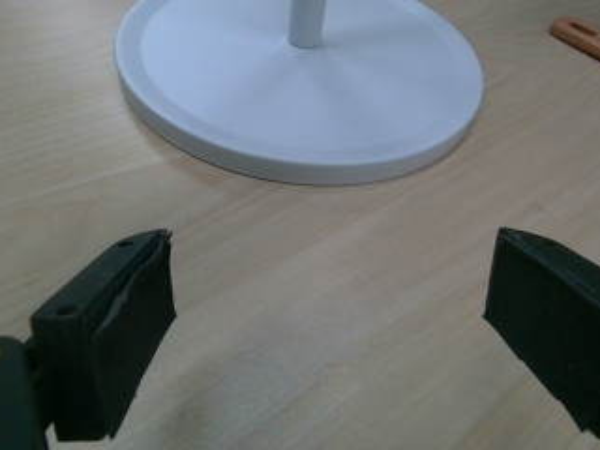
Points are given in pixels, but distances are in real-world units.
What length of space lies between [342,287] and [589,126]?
0.19m

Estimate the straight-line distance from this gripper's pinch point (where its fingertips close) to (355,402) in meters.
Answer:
0.05

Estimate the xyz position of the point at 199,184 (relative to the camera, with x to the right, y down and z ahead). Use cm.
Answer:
(-4.4, -1.8, 17.7)

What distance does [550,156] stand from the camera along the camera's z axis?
21.7 centimetres

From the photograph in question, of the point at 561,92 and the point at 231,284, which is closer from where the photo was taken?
the point at 231,284

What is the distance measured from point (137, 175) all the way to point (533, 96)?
0.23m

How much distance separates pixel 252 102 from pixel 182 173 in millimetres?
50

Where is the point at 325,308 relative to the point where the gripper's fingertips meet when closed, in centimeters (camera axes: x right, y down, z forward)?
(0.2, 2.3, 3.5)

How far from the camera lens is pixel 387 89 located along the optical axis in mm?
218

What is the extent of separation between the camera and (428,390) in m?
0.14

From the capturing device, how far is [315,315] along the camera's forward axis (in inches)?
5.77

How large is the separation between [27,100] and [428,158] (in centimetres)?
19.9

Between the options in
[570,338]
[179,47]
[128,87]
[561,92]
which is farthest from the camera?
[561,92]

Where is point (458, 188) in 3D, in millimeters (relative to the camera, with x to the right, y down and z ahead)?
(75, -17, 194)

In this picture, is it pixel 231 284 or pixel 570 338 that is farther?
pixel 231 284

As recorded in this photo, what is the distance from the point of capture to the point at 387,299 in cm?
15.4

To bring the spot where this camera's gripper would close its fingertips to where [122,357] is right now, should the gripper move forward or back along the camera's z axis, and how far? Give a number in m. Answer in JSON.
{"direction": "back", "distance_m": 0.042}

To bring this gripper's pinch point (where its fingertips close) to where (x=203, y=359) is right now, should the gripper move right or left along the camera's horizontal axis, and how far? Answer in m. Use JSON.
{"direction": "left", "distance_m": 0.039}

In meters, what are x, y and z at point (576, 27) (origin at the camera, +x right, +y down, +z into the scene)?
(0.203, -0.146, 0.302)

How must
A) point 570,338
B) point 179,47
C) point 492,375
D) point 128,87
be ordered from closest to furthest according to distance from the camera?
1. point 570,338
2. point 492,375
3. point 128,87
4. point 179,47

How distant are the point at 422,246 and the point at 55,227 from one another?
148 mm

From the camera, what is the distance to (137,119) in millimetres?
197

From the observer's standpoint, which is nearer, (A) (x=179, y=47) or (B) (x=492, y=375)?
(B) (x=492, y=375)

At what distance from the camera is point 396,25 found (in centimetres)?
26.3

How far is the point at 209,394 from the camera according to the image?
12.6 centimetres

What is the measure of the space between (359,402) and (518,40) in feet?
0.94

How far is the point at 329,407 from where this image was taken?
0.421 feet
